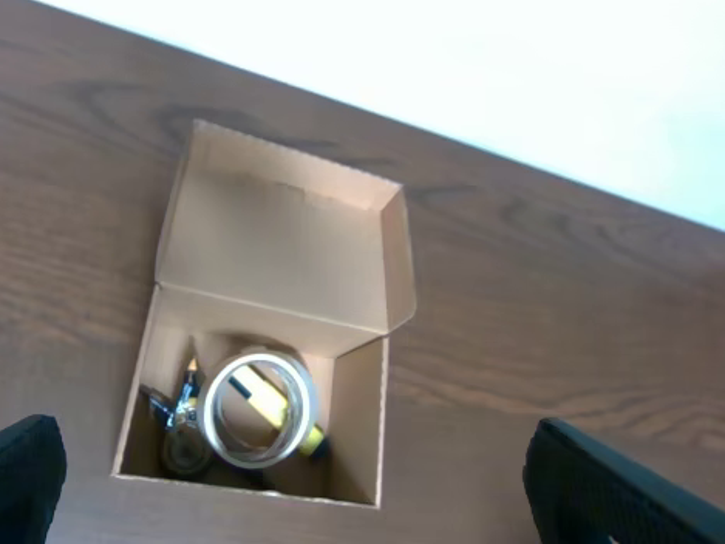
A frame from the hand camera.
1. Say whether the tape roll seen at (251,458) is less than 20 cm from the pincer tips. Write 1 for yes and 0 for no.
0
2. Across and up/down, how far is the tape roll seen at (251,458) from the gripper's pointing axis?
left by 3.3 cm, down by 24.9 cm
